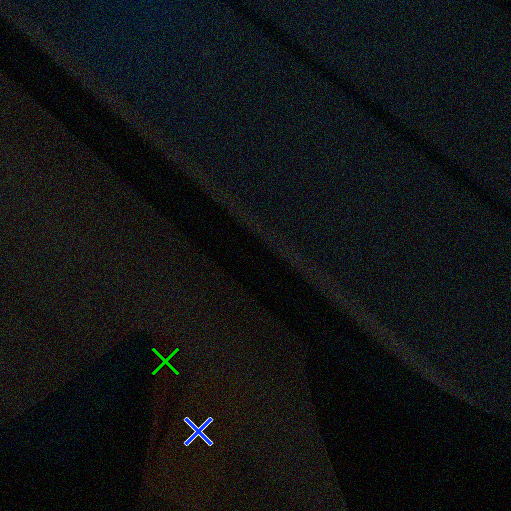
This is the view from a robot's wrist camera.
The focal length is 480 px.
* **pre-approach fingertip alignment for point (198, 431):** 0.3 inches left / 3.5 inches down
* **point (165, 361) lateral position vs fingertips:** 0.9 inches left
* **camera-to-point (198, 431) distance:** 8.5 inches
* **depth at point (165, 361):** 8.4 inches
